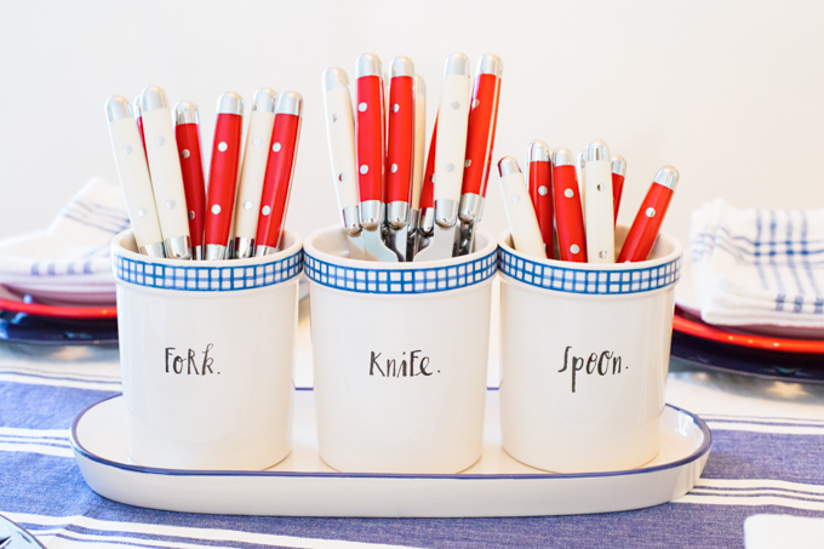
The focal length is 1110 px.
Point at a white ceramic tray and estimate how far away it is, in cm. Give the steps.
Location: (387, 492)
Edge pixels: (81, 468), (697, 478)
Size in pixels = √((697 − 81)² + (478 − 468)²) = 616 px
Physical size ≈ 36.6 cm
Distance from the camera = focal length × physical size / size in pixels = 1110 × 36.6 / 616 = 66.0 cm
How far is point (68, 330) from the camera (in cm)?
89.3
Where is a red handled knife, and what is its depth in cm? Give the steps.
Location: (400, 154)
Edge pixels: (398, 258), (402, 57)
Size in pixels = √((402 − 398)² + (258 − 57)²) = 201 px
Physical size ≈ 12.1 cm
Distance from the camera = focal length × physical size / size in pixels = 1110 × 12.1 / 201 = 66.8 cm
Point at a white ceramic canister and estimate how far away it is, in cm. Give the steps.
Location: (585, 358)
Edge pixels: (568, 472), (619, 227)
Size in pixels = √((619 − 568)² + (472 − 227)²) = 250 px
Physical size ≈ 15.3 cm
Distance from the camera = focal length × physical size / size in pixels = 1110 × 15.3 / 250 = 67.9 cm
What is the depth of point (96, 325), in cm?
89.7
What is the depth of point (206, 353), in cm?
66.3
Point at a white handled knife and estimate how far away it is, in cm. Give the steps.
Location: (448, 155)
Edge pixels: (439, 257), (461, 53)
Size in pixels = √((461 − 439)² + (257 − 53)²) = 205 px
Physical size ≈ 12.1 cm
Distance from the camera = focal length × physical size / size in pixels = 1110 × 12.1 / 205 = 65.5 cm
